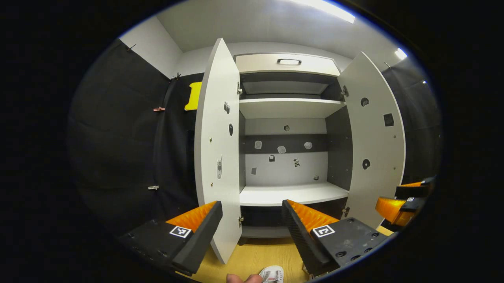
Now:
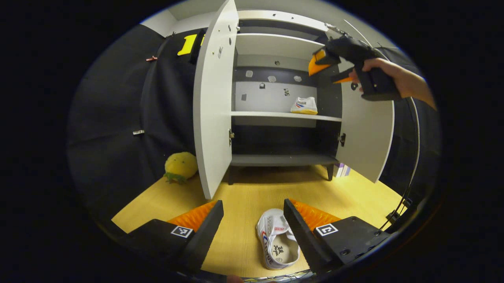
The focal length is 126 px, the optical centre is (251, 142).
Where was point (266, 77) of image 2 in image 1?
[276, 148]
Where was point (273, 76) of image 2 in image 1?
[282, 146]
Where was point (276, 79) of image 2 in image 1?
[286, 149]
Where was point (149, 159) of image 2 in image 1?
[163, 211]
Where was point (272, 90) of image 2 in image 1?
[282, 162]
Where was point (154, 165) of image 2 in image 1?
[168, 216]
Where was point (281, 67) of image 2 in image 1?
[290, 133]
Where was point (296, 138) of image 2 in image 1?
hidden
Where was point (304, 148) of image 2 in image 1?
hidden
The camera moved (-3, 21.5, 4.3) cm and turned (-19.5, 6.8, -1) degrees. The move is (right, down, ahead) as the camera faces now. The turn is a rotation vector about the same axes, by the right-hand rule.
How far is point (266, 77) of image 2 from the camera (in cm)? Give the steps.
In image 1: (276, 148)
Lens distortion: too large to triangulate
Depth ≈ 61.2 cm
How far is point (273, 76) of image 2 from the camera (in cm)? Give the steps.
In image 1: (282, 146)
Lens distortion: too large to triangulate
Depth ≈ 61.2 cm
